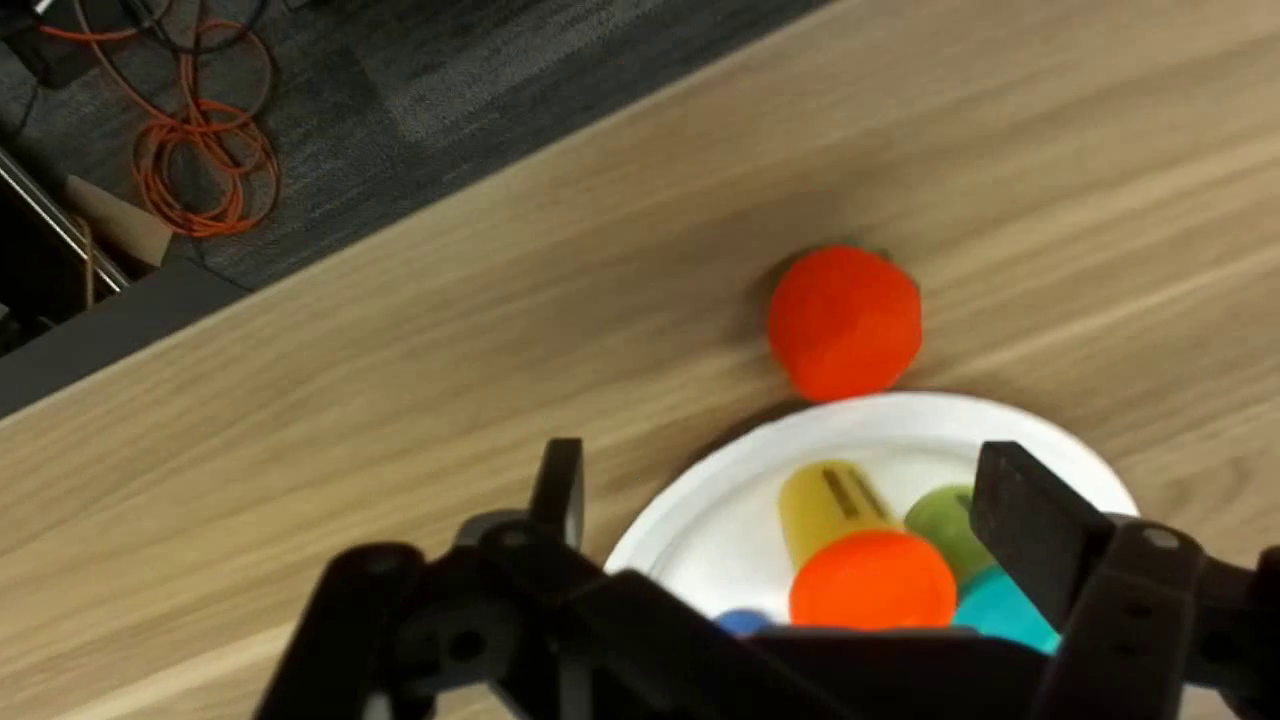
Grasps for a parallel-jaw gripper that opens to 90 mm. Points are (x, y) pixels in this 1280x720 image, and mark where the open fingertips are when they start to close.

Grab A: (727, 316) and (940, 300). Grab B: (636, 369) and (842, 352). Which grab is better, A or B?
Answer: A

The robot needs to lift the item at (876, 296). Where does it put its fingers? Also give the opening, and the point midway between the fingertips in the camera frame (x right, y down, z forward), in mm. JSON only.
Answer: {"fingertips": [[746, 367], [926, 240]], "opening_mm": 66, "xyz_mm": [59, -18, 229]}

